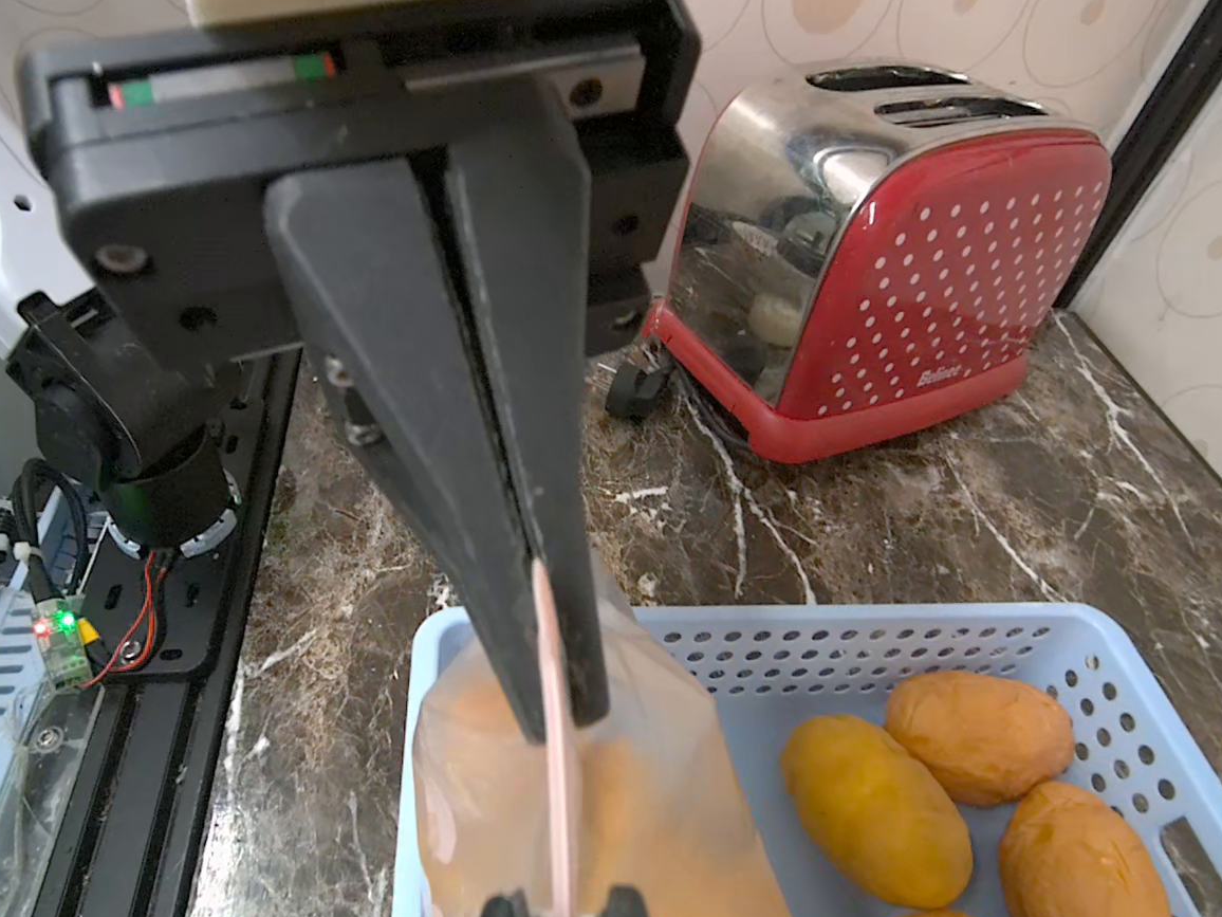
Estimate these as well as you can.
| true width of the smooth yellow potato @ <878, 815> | 5.6 cm |
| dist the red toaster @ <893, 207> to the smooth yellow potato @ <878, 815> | 29.2 cm |
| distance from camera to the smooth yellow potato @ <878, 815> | 30.2 cm |
